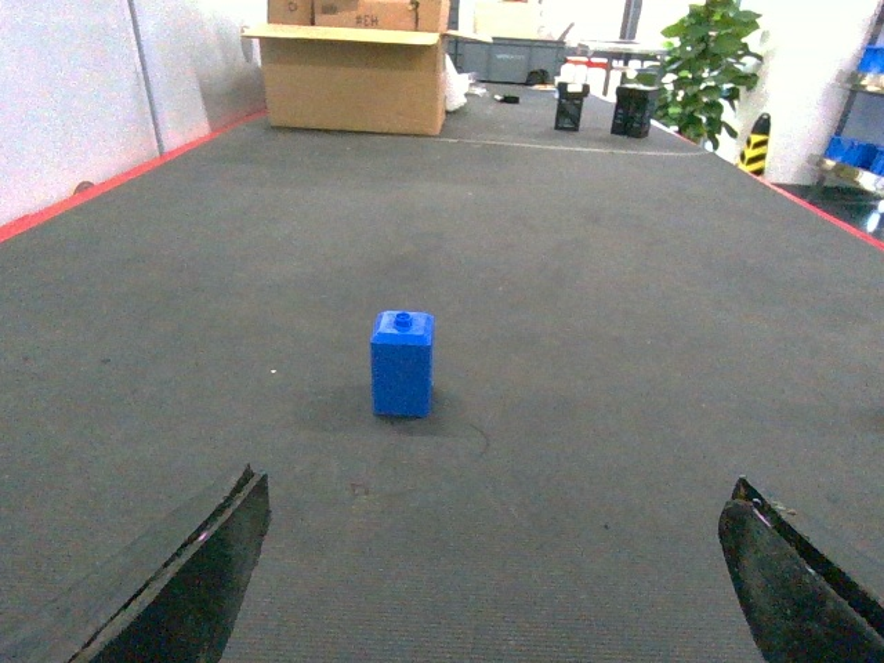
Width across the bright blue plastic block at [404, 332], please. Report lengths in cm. 4.4
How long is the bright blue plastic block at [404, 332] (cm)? 8.0
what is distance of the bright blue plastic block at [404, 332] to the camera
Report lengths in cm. 41.0
